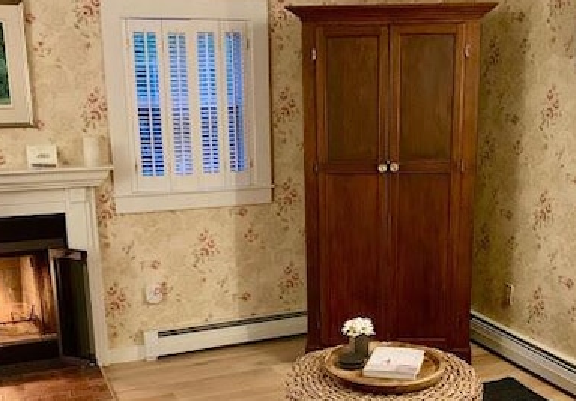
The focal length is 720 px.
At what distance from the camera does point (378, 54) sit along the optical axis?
372 centimetres

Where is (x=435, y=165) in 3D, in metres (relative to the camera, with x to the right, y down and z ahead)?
(0.77, -0.18, 3.78)

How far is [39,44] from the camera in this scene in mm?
3809

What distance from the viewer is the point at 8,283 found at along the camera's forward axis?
4.02 meters

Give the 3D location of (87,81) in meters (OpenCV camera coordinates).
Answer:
(-1.06, -0.63, 3.91)

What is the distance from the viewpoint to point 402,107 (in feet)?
12.3

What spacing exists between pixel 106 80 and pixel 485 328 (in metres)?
2.61

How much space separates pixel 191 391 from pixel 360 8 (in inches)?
84.6

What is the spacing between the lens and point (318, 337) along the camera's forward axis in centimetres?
402

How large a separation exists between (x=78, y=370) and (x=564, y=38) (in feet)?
10.2

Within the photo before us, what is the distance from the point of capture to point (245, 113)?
4236 millimetres

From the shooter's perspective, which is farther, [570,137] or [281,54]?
[281,54]

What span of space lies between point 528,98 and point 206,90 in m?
1.76

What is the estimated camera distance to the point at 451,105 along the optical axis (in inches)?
147

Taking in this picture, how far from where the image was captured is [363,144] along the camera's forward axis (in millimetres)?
3803

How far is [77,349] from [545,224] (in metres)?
2.64

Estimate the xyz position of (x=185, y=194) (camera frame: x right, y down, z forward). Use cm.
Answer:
(-59, -3, 416)

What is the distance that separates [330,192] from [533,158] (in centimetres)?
111

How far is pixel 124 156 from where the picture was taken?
4.02m
